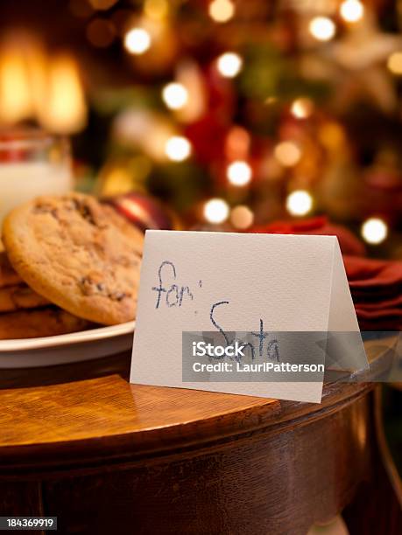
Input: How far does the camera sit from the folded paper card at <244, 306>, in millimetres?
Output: Around 674 mm
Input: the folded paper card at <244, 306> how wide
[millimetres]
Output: Around 130 mm
